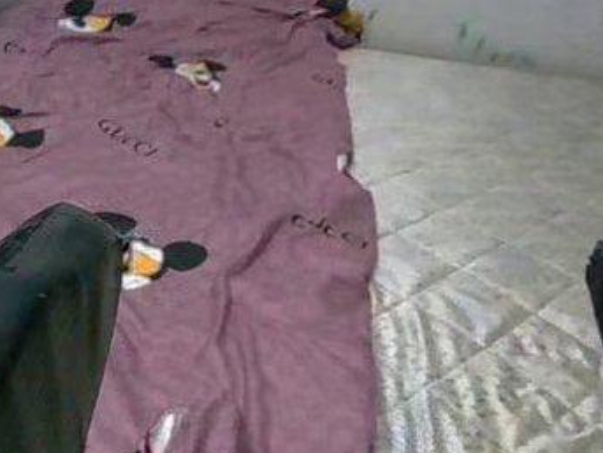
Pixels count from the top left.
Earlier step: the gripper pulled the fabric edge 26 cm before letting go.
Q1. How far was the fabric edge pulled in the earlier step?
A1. The fabric edge was pulled 26 cm.

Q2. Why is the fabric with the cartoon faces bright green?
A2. It isn't green; it's purplish-pink.

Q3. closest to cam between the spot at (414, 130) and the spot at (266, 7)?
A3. The spot at (414, 130).

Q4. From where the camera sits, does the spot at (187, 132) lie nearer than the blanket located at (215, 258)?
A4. No.

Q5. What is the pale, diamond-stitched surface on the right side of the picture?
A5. A quilted mattress

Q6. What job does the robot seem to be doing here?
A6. It seems to be spreading or folding a piece of bedding on a bed.

